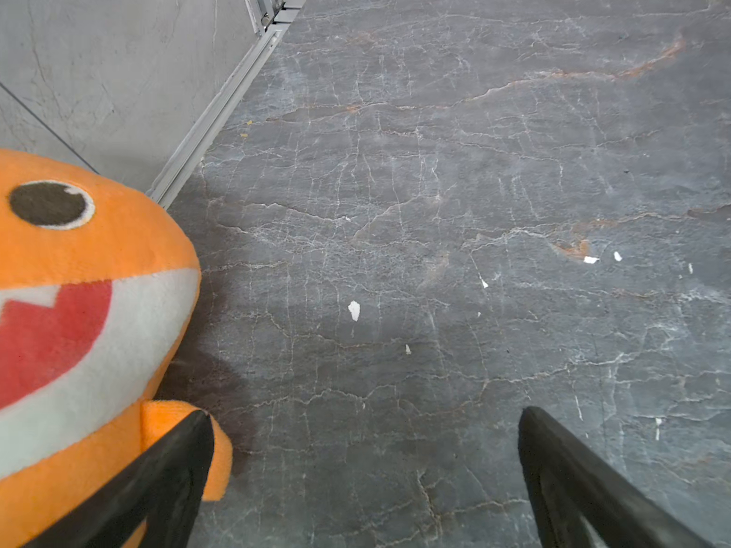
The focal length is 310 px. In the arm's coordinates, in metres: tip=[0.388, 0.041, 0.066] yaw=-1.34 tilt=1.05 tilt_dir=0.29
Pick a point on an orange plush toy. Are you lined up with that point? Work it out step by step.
Orange plush toy: pixel (40, 279)
Where the gripper would land, going straight down: (375, 446)
Offset right in the image ≈ -0.101 m
Offset up in the image ≈ 0.040 m
Image right, in the arm's axes = (cos(yaw), sin(yaw)) = (cos(-1.34), sin(-1.34)) = (0.229, -0.973)
Image up, in the arm's axes = (-sin(yaw), cos(yaw)) = (0.973, 0.229)
Move = offset right × image right + offset up × image up = -0.101 × (0.229, -0.973) + 0.040 × (0.973, 0.229) = (0.016, 0.107) m
Goal = tip + move = (0.388, 0.041) + (0.016, 0.107) = (0.404, 0.148) m
Length of the move = √(0.016² + 0.107²) = 0.108 m
Lined up (within 0.02 m)? 0.108 ≥ 0.02, so no
